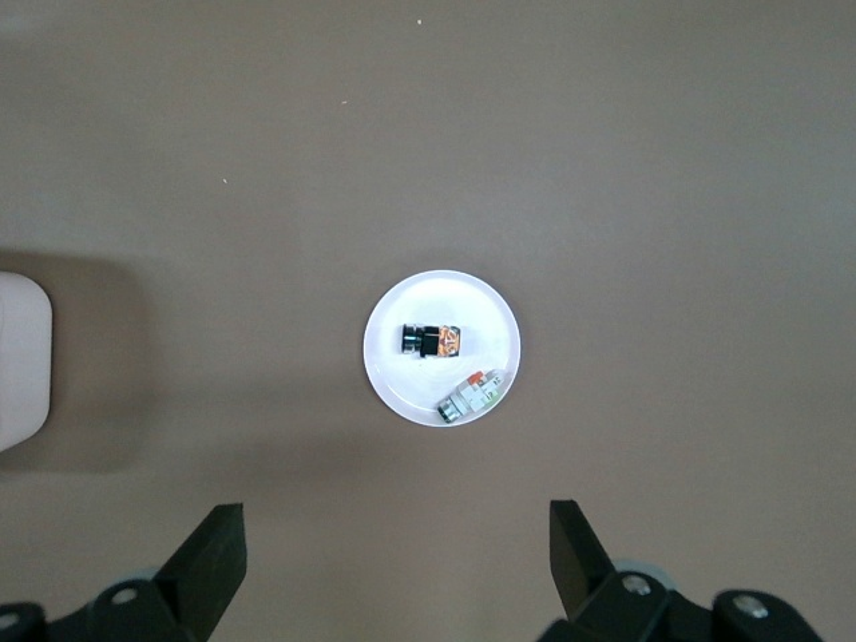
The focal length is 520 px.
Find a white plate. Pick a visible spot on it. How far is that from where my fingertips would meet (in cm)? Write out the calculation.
Where the fingertips would meet: at (396, 511), depth ≈ 16.4 cm
White plate: at (442, 297), depth ≈ 61.6 cm
Forward = object depth - fingertip depth = 61.6 - 16.4 = 45.2 cm
Right of the fingertips ≈ 2.4 cm
Down from the fingertips ≈ -9.0 cm
Distance = √(forward² + right² + down²) = √(45.2² + 2.4² + (-9.0)²) = 46.1 cm
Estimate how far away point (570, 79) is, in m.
0.612
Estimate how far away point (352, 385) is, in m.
0.624
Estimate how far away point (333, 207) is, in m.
0.612
